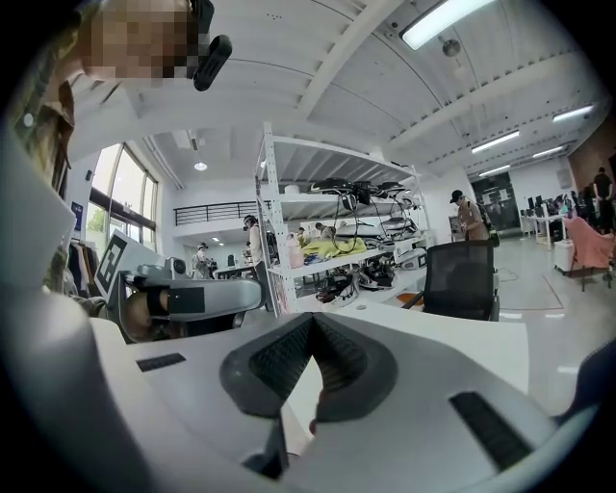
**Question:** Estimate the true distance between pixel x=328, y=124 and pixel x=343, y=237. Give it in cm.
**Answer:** It's about 165.0 cm.

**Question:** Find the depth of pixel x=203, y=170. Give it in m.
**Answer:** 5.187 m from the camera.

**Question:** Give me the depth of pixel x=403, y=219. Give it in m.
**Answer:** Close to 1.583 m.

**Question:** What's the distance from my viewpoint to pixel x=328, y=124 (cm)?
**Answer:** The camera is 170.4 cm from pixel x=328, y=124.

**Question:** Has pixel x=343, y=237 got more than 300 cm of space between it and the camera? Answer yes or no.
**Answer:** No.

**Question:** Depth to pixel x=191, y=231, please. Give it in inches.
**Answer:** I'd estimate 217.3 in.

